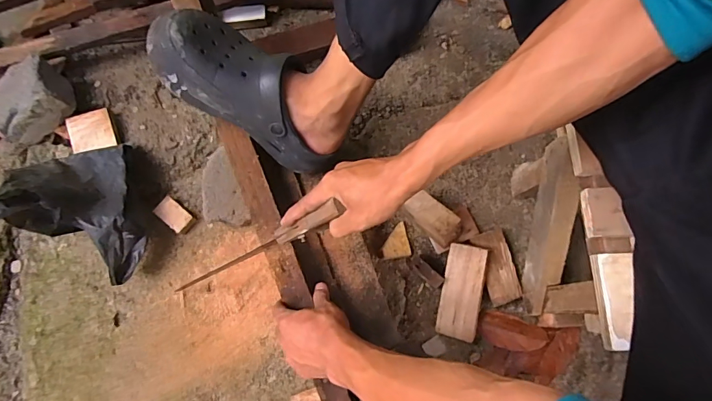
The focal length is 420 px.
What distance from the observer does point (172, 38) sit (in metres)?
0.472

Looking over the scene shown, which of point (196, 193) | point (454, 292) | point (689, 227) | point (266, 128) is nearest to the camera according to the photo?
point (689, 227)

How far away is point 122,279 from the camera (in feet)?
2.163

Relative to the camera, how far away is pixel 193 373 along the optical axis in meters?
0.673

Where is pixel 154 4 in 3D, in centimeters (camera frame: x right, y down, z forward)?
(-35.5, -34.4, 74.1)

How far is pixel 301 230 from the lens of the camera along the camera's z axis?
47.4 cm

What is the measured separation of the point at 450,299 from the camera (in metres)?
0.675

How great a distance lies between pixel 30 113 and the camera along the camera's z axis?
70.9 cm

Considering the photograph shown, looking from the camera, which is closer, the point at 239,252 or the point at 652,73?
the point at 652,73

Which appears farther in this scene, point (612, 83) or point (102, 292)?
point (102, 292)

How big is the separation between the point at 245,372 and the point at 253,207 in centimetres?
29.1

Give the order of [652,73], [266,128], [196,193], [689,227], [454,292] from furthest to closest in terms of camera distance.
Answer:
[196,193] → [454,292] → [266,128] → [689,227] → [652,73]

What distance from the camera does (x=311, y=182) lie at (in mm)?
638

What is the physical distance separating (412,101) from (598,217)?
1.380 ft

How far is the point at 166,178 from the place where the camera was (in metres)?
0.768

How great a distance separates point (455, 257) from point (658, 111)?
372 mm

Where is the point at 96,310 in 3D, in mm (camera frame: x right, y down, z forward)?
(-428, 182, 698)

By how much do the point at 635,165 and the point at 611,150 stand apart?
3.7cm

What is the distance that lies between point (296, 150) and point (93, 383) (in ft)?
1.650

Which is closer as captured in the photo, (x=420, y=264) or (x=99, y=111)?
(x=420, y=264)

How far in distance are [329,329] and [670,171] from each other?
1.143 ft

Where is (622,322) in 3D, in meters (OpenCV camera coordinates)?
(0.286, 0.131, 0.454)

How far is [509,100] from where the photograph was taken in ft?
1.120
